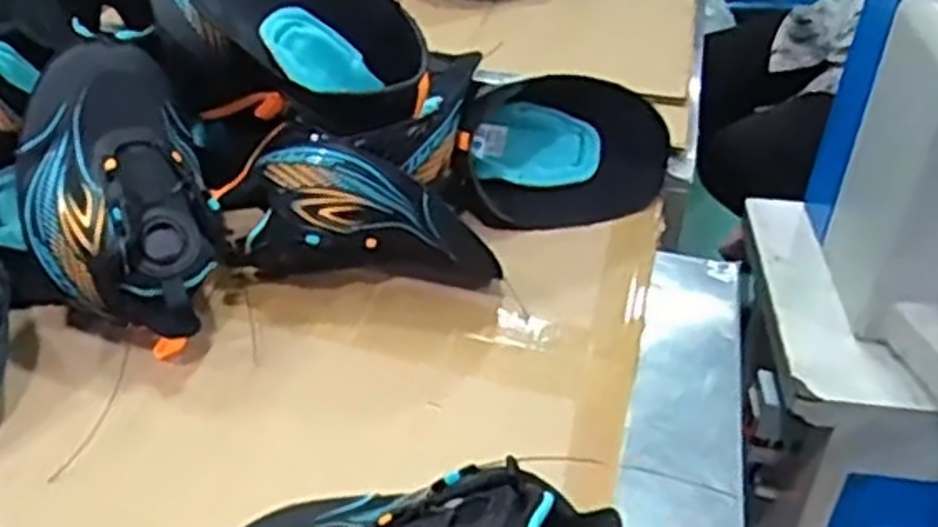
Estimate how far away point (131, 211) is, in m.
0.56
